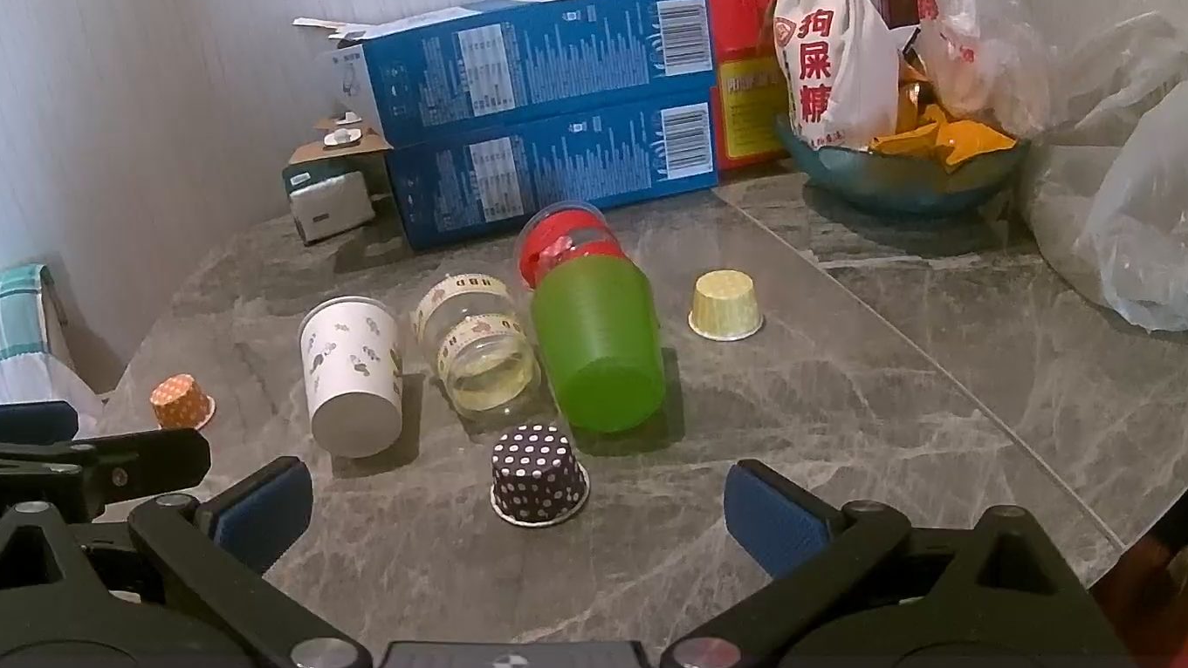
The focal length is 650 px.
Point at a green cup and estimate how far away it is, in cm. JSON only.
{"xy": [598, 352], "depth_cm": 31.6}
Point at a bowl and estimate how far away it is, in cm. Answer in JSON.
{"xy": [903, 177], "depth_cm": 41.5}
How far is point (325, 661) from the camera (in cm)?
5.5
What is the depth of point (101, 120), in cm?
68.9
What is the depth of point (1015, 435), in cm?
26.3
